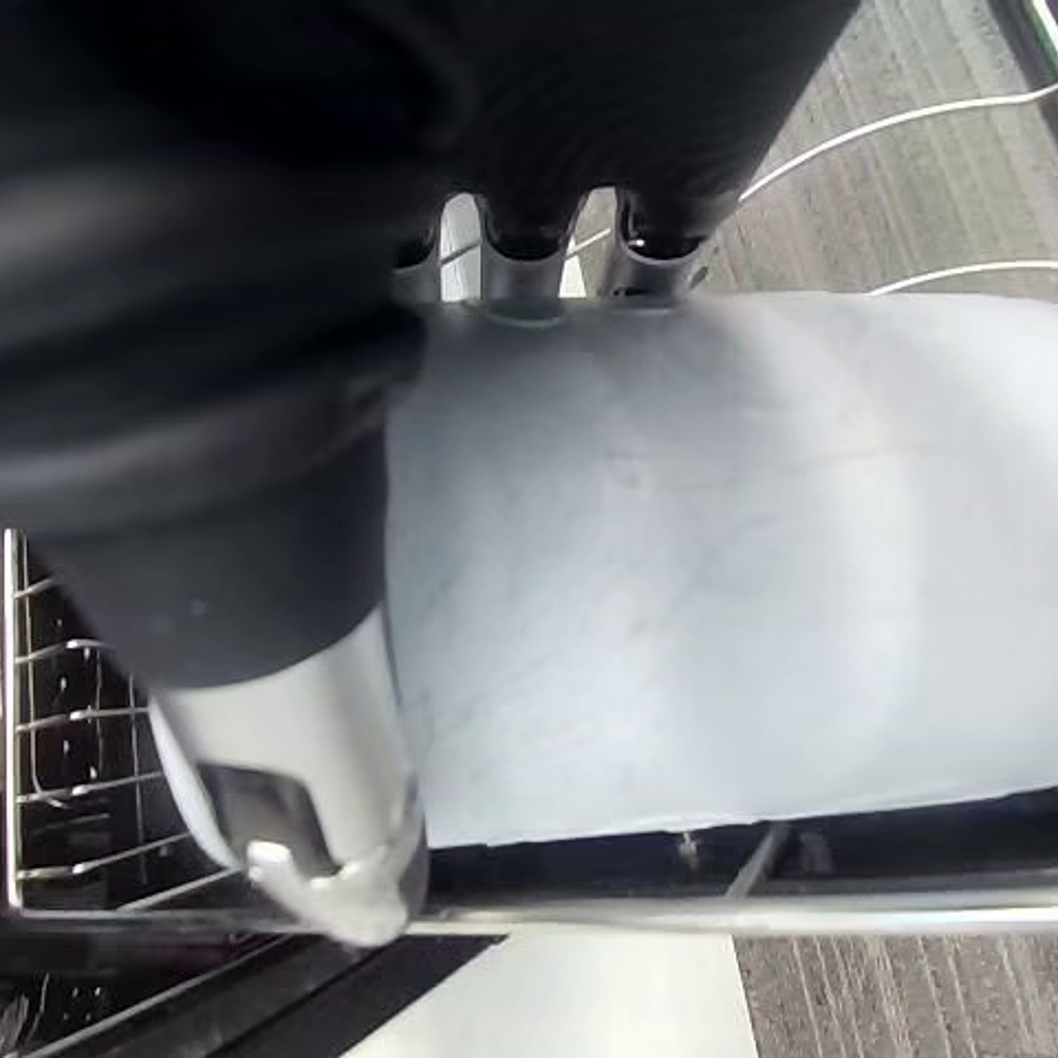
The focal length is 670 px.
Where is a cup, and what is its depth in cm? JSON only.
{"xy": [761, 574], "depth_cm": 9.4}
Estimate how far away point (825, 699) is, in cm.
9.5
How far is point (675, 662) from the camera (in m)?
0.094
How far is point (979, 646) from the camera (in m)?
0.096
